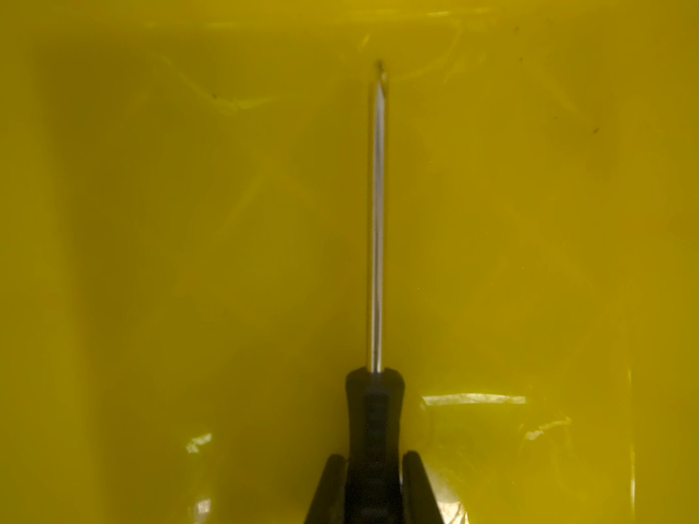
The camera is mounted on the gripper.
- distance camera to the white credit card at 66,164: Not in the image.
- distance between the screwdriver at 377,222 and pixel 214,153: 4.8 cm.
- depth of pixel 482,309: 10.1 cm.
